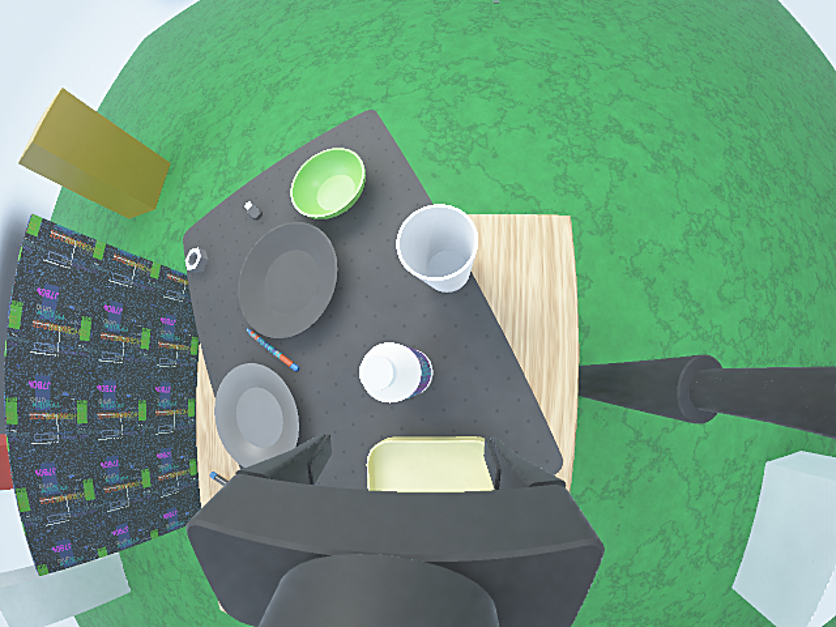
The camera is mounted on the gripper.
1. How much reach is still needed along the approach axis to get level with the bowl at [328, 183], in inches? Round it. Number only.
13
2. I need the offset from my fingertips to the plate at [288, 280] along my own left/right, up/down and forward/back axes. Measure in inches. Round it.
7 left, 4 up, 12 forward
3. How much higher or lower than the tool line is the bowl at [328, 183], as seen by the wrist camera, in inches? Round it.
10 up
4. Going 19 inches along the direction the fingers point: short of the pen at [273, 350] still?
no
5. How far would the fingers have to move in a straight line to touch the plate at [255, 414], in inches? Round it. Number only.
14
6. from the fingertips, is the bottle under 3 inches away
no
